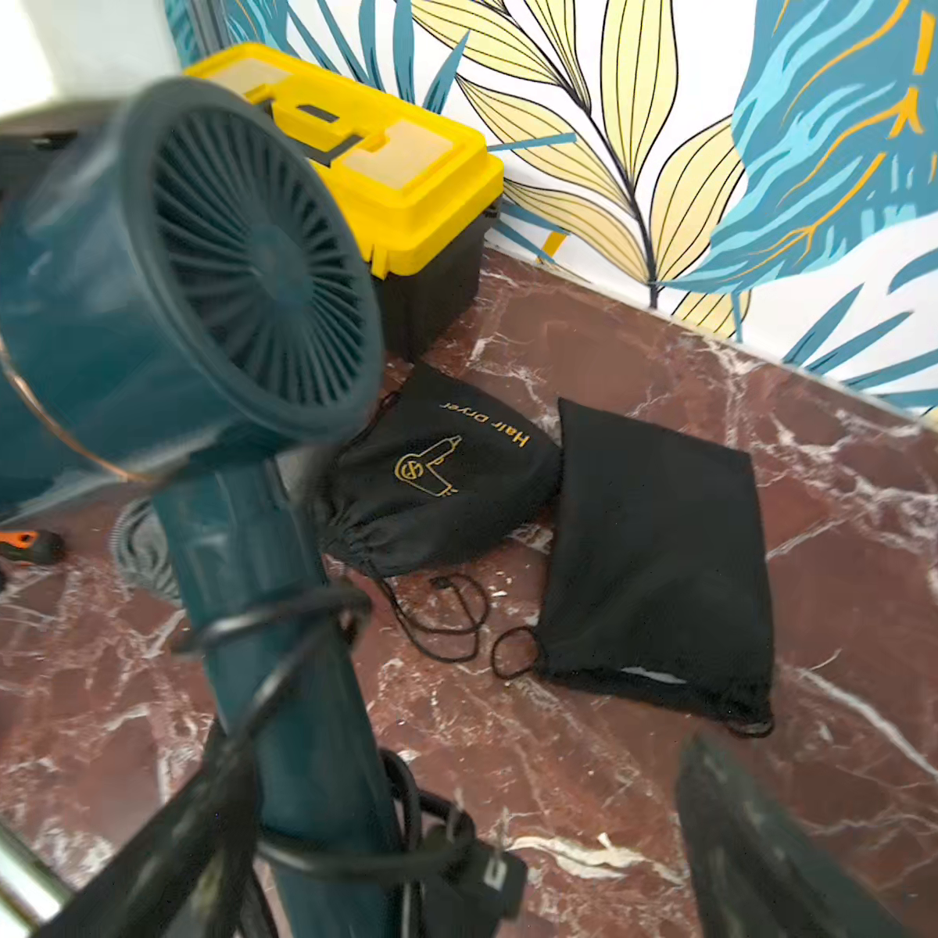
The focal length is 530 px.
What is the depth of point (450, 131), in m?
0.516
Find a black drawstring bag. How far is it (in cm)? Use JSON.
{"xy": [657, 627], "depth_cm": 42.8}
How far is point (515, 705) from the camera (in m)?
0.419
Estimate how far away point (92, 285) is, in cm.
8.6
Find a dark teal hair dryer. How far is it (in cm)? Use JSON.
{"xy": [146, 337], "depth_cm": 8.7}
